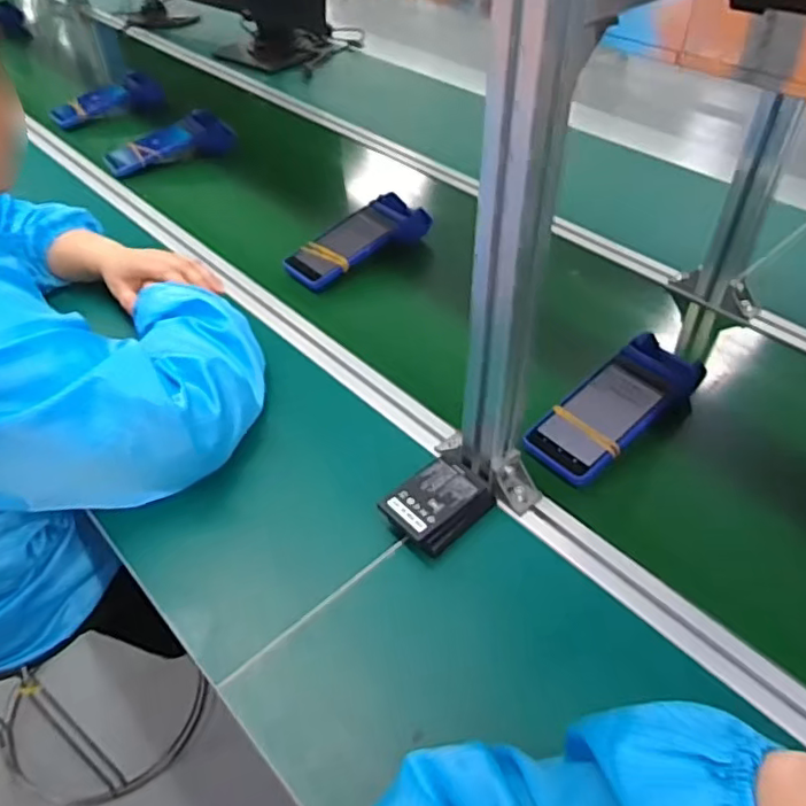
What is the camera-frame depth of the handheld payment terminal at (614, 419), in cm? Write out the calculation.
Opposite edges: (550, 470), (679, 357)
Physical size across the view ≈ 18.6 cm
Apparent size = √((679 - 550)² + (470 - 357)²) = 171 px
Focal length ≈ 680 px
Distance from the camera = focal length · physical size / apparent size = 680 · 18.6 / 171 = 74.0 cm
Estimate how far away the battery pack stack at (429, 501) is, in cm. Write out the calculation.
Opposite edges: (398, 538), (472, 472)
Physical size across the view ≈ 9.3 cm
Apparent size = √((472 - 398)² + (538 - 472)²) = 99 px
Distance from the camera = focal length · physical size / apparent size = 680 · 9.3 / 99 = 63.9 cm
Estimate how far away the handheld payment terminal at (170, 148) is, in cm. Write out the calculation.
Opposite edges: (104, 159), (231, 128)
Physical size across the view ≈ 23.7 cm
Apparent size = √((231 - 104)² + (159 - 128)²) = 131 px
Distance from the camera = focal length · physical size / apparent size = 680 · 23.7 / 131 = 123.0 cm
